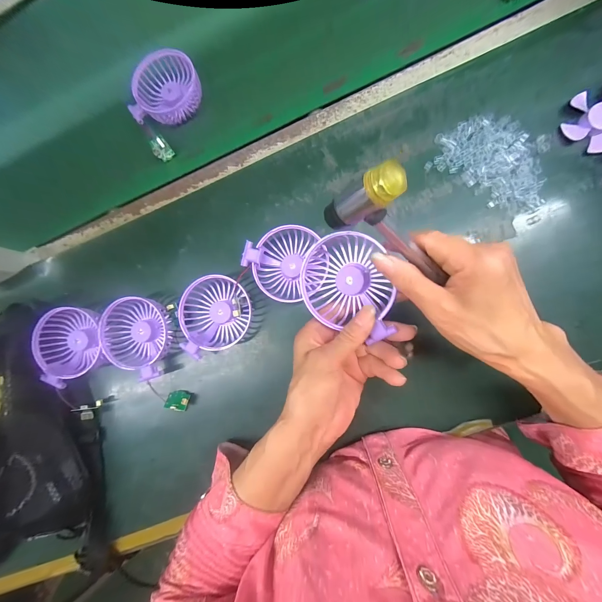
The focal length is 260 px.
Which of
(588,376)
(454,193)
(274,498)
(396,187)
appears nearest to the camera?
(396,187)

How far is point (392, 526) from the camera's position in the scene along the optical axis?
0.197m

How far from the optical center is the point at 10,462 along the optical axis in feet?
1.084

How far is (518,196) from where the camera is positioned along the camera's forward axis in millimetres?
304

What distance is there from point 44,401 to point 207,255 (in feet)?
0.906

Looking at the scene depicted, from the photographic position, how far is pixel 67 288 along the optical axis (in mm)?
373

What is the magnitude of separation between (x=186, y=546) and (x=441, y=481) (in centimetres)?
24.2

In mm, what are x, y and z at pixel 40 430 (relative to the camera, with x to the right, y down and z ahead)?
(-331, 164, 334)

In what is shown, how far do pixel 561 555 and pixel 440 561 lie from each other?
72 millimetres

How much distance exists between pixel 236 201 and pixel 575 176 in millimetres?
401

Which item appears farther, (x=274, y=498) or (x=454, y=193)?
(x=454, y=193)

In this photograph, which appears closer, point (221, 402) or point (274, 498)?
point (274, 498)

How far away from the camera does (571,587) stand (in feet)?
0.501

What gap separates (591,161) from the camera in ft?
0.981

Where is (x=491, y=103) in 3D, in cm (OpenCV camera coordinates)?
(23.0, -23.9, 31.9)

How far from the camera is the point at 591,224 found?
0.981 feet

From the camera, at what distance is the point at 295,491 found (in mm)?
244

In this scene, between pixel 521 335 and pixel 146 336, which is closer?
pixel 521 335

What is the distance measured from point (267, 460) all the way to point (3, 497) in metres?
0.323

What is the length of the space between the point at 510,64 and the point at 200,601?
2.118 ft

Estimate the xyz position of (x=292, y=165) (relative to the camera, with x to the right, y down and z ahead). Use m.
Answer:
(-0.012, -0.177, 0.344)

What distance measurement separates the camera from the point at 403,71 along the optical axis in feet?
1.104

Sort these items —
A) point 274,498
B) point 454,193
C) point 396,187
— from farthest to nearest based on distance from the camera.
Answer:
point 454,193 > point 274,498 > point 396,187
